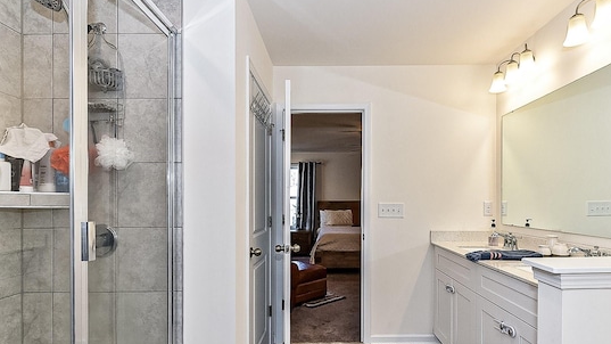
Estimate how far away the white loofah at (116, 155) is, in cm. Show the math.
Edges: (96, 153), (133, 153)
Real size ≈ 15.1 cm
Size in pixels = 133 − 96 = 37 px
Focal length ≈ 380 px
Distance from the camera = focal length × real size ÷ size in pixels = 380 × 15.1 ÷ 37 = 155.1 cm
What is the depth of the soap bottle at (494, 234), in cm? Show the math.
Edges: (495, 219), (492, 246)
Real size ≈ 20.2 cm
Size in pixels = √((495 − 492)² + (246 − 219)²) = 27 px
Distance from the camera = focal length × real size ÷ size in pixels = 380 × 20.2 ÷ 27 = 284.3 cm
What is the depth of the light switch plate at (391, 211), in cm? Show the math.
Edges: (377, 210), (404, 210)
Real size ≈ 22.7 cm
Size in pixels = 404 − 377 = 27 px
Distance from the camera = focal length × real size ÷ size in pixels = 380 × 22.7 ÷ 27 = 319.5 cm
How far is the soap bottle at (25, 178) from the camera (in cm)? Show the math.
Edges: (27, 160), (26, 192)
Real size ≈ 14.1 cm
Size in pixels = √((27 − 26)² + (192 − 160)²) = 32 px
Distance from the camera = focal length × real size ÷ size in pixels = 380 × 14.1 ÷ 32 = 167.4 cm
